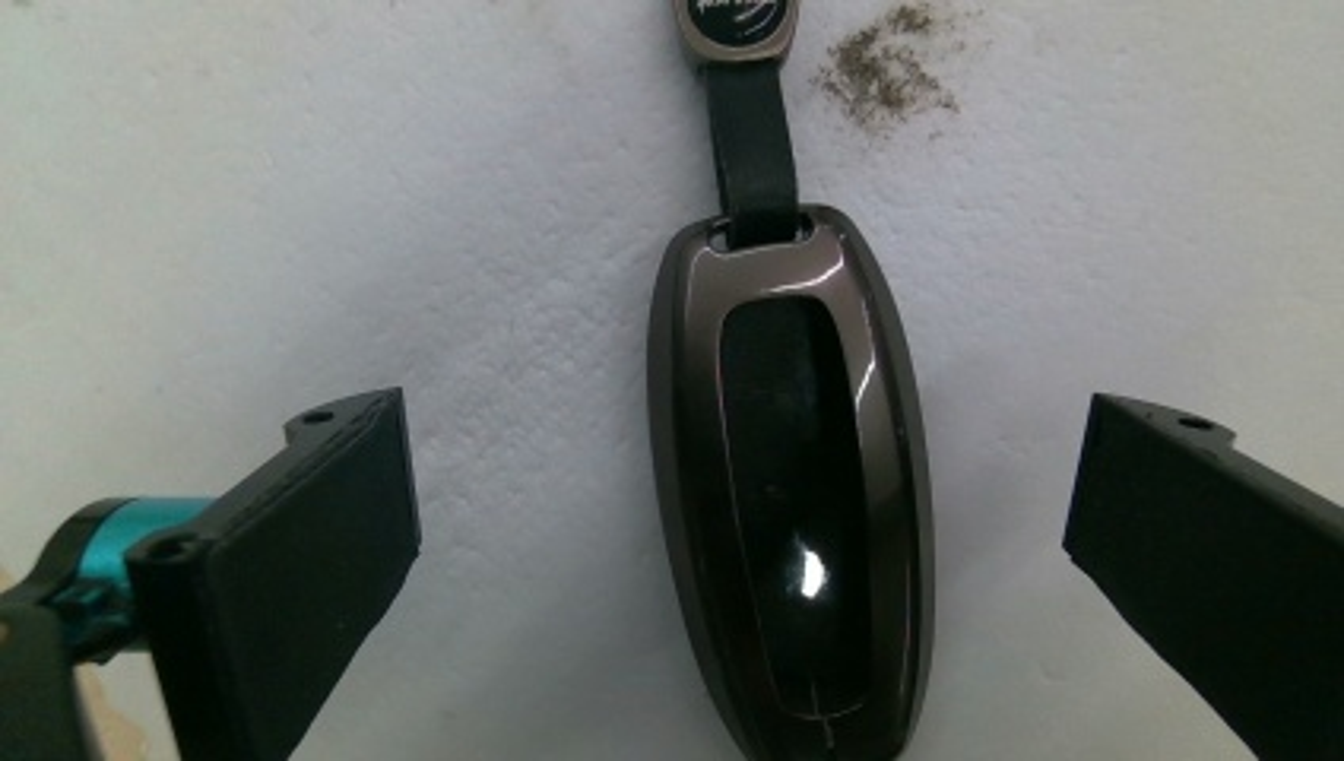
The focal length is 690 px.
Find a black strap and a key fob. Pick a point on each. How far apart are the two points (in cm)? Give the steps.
Black strap: pixel (749, 118), depth ≈ 11.0 cm
Key fob: pixel (790, 464), depth ≈ 10.6 cm
Offset in the image plane ≈ 5.5 cm
Depth offset = 11.0 − 10.6 = 0.4 cm
Straight-line distance = √(offset in the image plane² + depth offset²) = √(5.5² + 0.4²) = 5.5 cm
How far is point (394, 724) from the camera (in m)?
0.12
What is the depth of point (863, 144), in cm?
11.8
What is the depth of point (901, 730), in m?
0.11
